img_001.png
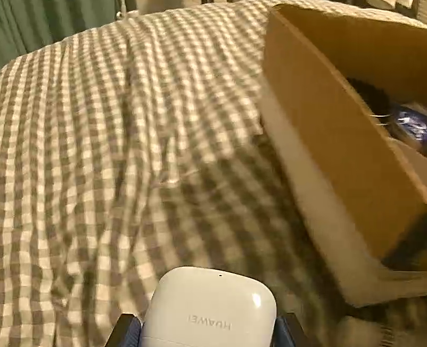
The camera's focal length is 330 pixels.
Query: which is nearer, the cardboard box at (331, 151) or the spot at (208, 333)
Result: The spot at (208, 333)
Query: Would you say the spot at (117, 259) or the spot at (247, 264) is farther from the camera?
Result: The spot at (117, 259)
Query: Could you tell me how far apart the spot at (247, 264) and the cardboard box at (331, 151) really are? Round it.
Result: About 8 cm
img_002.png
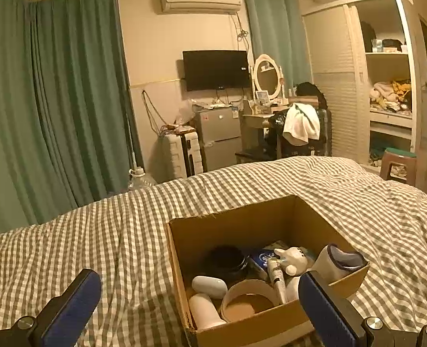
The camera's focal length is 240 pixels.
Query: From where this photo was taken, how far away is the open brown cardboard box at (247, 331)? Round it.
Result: About 19 cm
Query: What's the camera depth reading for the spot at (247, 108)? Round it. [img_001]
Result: About 33 cm
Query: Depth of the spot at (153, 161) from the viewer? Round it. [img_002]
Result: About 245 cm
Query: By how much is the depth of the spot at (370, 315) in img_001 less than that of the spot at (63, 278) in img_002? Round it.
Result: 21 cm
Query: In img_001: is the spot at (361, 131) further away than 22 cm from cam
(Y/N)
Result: N
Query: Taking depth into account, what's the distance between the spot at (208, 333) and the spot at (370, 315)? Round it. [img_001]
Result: About 13 cm
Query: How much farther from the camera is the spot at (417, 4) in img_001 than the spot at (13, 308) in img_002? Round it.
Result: 189 cm
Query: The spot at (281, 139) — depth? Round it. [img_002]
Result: About 166 cm
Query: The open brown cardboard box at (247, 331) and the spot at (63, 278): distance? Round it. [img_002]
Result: About 39 cm
